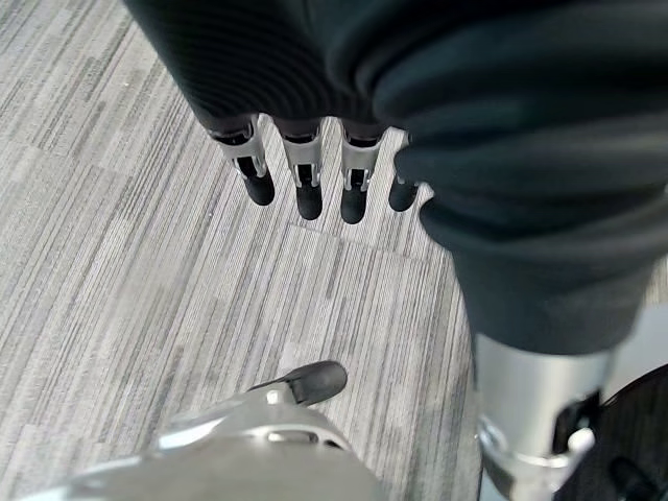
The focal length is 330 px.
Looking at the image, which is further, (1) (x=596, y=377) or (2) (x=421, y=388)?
(2) (x=421, y=388)

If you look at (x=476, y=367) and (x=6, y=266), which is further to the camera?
(x=6, y=266)

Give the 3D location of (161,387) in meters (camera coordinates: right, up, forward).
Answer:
(-0.283, -0.189, 0.515)

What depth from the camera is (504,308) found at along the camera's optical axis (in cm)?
6.5

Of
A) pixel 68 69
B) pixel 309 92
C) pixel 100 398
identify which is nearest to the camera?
pixel 309 92

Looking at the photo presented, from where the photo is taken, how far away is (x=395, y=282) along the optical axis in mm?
599

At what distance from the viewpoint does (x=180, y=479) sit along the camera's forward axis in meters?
0.186

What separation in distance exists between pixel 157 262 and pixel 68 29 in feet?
1.667

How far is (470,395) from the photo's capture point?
22.09 inches

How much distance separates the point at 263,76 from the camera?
0.065 m

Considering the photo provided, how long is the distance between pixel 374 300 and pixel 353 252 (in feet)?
0.319

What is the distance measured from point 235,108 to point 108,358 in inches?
23.01

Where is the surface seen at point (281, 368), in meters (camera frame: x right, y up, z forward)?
(-0.100, -0.168, 0.542)

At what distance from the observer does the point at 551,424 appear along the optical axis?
10.4 cm

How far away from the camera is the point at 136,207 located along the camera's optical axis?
57.9 cm

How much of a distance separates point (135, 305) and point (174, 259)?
0.096m

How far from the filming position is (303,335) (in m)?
0.558

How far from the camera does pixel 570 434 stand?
0.362 ft

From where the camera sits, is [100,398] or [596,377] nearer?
[596,377]

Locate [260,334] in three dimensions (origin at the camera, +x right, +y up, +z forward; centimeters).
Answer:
(-13.7, -11.3, 55.1)

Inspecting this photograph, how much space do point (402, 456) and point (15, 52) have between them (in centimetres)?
100.6

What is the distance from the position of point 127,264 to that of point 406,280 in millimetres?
485

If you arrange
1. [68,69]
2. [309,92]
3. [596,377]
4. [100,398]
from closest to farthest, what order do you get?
[309,92], [596,377], [100,398], [68,69]
